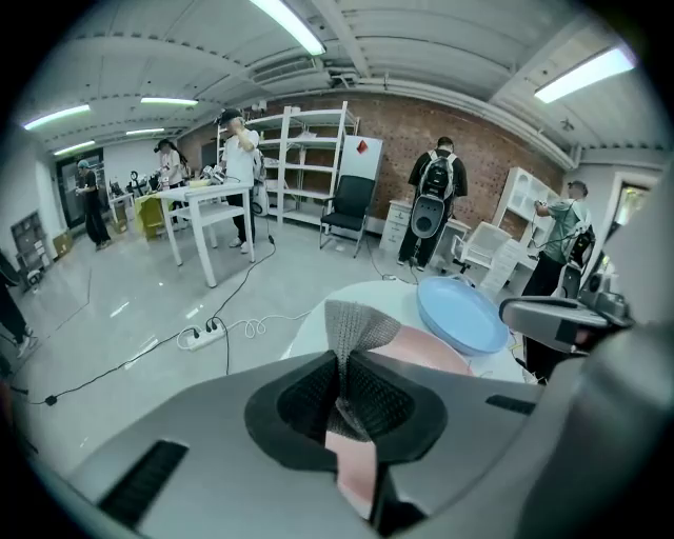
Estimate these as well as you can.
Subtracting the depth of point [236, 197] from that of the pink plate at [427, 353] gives -116.9 cm.
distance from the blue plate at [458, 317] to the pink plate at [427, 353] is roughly 16.8 cm
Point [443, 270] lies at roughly 205.5 cm from the camera.
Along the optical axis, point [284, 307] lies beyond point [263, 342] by 27.0 cm.
